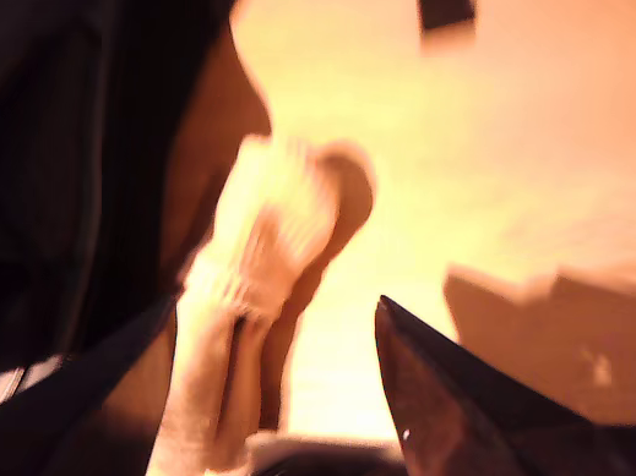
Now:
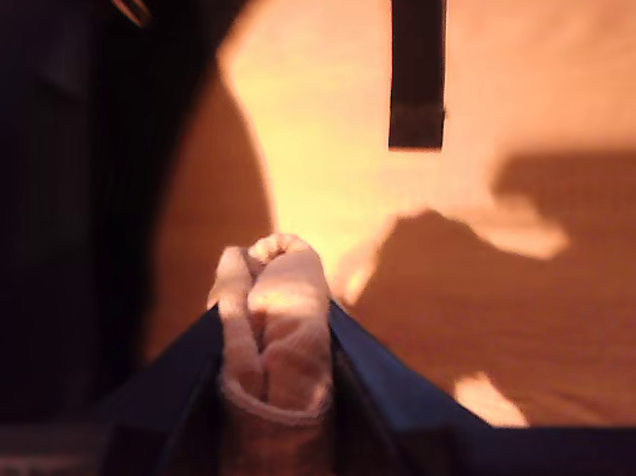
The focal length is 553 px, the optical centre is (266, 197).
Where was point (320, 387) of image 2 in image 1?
moved
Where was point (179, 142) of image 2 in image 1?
[220, 30]
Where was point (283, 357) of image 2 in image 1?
moved
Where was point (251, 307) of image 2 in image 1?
moved
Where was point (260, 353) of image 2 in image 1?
moved
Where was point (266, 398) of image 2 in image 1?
moved
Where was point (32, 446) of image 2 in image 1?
on the gripper
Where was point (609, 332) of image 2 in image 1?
out of view
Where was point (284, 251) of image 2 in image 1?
moved
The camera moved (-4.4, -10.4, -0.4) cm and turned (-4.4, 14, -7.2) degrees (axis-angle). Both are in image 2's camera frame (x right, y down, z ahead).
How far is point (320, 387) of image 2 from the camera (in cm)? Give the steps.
In image 1: it moved, so can't triangulate
Estimated depth: about 9.8 cm
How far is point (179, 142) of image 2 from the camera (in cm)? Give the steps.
In image 1: (220, 30)
Lens distortion: small
With the camera's turn undone = (220, 30) rotated by (4.4, -14, 7.2) degrees = (102, -41)
Parallax in y = -41 - 142 = -183 px
Pixels from centre = -41 - 197 = -238 px
Depth = (focal length * move down - pixels from centre * move ahead) / parallax = (553 * (-10.4) - (-238) * (-0.4)) / (-183) = (-5751.2 - 95.2) / (-183) = -5846.4 / (-183) = 31.9 cm
